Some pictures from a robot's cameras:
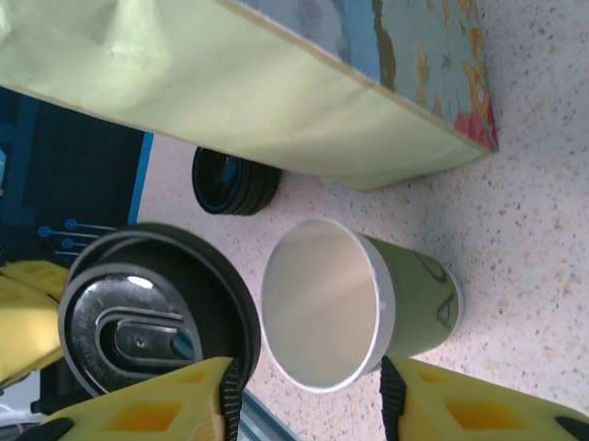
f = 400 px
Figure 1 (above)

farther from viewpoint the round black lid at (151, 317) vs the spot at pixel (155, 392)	round black lid at (151, 317)
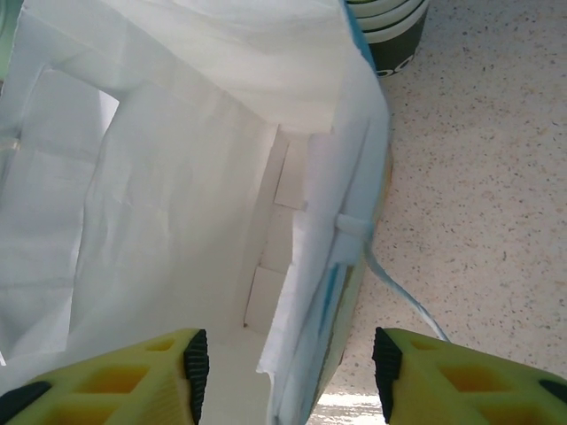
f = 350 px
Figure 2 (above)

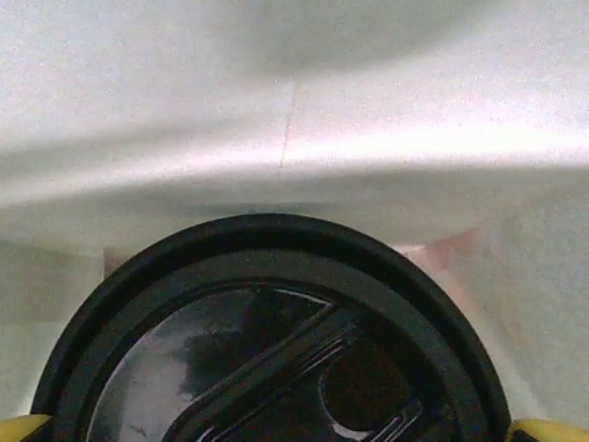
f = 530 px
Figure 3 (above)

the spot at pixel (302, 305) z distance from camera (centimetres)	10.9
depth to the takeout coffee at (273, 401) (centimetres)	10.4
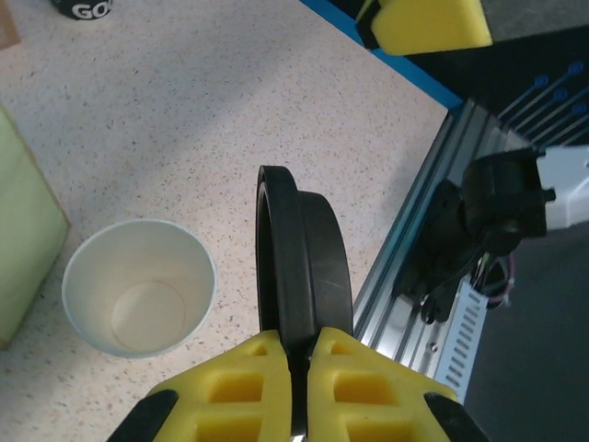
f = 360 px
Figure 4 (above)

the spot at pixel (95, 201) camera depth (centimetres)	33.9
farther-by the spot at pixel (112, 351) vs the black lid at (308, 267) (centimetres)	11.4
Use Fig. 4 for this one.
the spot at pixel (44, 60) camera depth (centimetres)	38.6
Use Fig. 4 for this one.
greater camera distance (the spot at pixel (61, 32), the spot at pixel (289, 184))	spot at pixel (61, 32)
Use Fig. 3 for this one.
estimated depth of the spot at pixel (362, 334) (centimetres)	10.8
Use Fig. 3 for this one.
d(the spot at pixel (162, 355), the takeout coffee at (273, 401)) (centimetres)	2.5
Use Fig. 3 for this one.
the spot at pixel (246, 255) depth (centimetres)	10.8
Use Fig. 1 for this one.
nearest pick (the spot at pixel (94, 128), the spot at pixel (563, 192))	spot at pixel (563, 192)
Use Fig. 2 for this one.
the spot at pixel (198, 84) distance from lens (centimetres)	21.7
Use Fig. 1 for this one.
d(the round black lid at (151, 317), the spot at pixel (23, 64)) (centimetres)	10.9
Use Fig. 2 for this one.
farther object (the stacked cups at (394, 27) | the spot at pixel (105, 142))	stacked cups at (394, 27)
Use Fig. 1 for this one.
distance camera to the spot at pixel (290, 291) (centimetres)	24.2
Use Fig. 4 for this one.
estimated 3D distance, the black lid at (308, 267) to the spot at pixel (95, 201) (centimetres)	31.9
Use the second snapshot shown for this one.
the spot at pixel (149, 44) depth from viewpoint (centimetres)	17.3
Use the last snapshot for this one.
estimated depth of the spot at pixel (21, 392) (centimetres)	26.2
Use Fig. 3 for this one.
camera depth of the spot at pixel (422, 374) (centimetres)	10.6
